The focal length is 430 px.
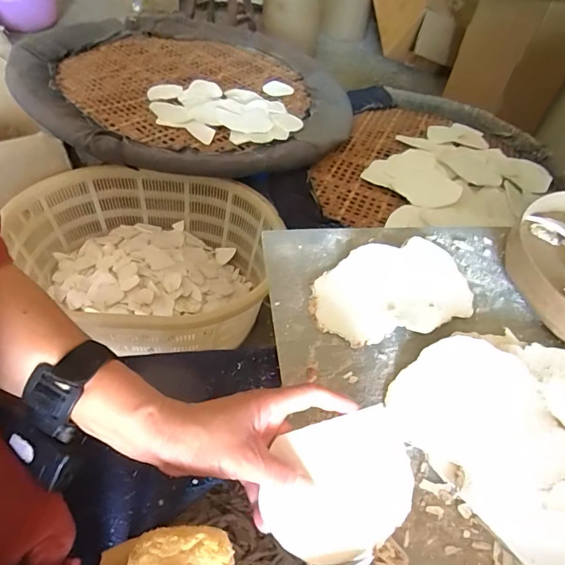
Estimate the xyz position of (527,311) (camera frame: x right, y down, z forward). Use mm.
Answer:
(283, 33, 489)

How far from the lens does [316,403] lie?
330mm

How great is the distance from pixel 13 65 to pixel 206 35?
2.365 ft

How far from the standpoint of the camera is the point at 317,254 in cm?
52.6

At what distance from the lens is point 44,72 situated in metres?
1.142

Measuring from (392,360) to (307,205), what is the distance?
64.5cm

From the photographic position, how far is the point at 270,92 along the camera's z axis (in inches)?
51.80

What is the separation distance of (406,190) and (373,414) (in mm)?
804

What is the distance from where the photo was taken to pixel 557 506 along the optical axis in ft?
1.049

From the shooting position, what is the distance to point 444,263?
1.695 feet

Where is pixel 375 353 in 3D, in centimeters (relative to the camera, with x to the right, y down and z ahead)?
(9.6, 7.3, 43.5)

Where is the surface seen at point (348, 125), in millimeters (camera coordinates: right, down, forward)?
(182, -427, 1178)

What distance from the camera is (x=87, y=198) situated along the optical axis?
106.5 centimetres

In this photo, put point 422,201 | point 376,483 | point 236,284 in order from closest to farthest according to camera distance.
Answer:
point 376,483, point 422,201, point 236,284

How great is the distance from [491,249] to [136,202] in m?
0.864

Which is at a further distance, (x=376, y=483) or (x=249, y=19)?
(x=249, y=19)

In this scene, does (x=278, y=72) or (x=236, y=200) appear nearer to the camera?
(x=236, y=200)

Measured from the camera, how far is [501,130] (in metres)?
1.294

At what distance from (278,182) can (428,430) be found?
76.7 centimetres

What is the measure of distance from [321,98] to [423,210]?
0.542m

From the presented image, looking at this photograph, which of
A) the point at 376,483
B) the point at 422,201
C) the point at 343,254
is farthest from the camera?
the point at 422,201

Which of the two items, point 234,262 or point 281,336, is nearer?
point 281,336

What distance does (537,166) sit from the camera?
1.190 metres
